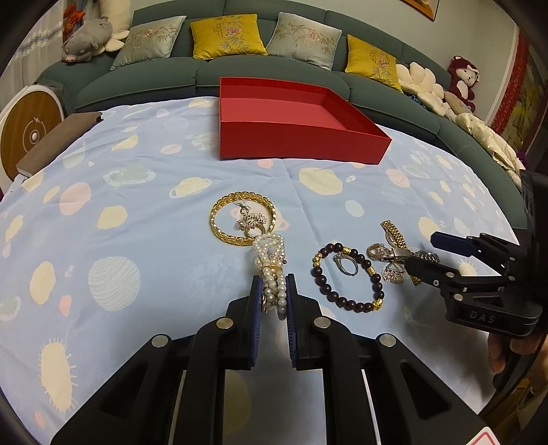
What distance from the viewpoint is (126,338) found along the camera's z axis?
106 millimetres

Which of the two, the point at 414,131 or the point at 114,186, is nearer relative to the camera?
the point at 114,186

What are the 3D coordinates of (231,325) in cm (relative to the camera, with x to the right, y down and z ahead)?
(-1.6, 3.6, 7.3)

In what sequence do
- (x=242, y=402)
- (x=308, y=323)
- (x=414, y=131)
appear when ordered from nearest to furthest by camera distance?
(x=308, y=323)
(x=242, y=402)
(x=414, y=131)

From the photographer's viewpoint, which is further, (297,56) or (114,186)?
(297,56)

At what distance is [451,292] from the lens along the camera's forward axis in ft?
0.341

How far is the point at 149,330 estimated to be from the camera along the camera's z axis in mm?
115

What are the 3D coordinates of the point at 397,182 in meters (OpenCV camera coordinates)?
(0.186, -0.071, 0.278)

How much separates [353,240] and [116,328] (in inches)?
8.46

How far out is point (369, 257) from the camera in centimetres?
18.4

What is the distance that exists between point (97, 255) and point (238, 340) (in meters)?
0.157

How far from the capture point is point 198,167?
0.223 meters

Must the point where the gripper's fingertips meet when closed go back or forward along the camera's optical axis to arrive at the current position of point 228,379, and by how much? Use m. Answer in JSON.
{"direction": "back", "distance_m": 0.024}

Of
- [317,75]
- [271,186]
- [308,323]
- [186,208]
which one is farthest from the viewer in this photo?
[317,75]

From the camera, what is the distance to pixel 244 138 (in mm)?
218

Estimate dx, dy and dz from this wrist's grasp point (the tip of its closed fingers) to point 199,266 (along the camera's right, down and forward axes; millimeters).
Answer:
(-57, -7, 23)

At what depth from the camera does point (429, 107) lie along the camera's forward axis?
0.983 meters

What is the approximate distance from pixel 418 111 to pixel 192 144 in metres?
1.280

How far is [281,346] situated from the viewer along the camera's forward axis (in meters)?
0.127

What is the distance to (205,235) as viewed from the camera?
0.171 meters

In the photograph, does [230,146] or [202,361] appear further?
[230,146]

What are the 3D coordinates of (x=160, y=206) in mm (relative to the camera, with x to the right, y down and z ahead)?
(-110, -23, 181)

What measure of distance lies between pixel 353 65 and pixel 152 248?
4.786 ft

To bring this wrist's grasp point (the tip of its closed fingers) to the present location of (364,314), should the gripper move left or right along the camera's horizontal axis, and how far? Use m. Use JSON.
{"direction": "right", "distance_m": 0.071}

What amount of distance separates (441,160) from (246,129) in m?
0.523

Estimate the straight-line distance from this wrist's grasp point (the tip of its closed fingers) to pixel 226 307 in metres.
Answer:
0.039

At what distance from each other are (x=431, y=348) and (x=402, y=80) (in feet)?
5.462
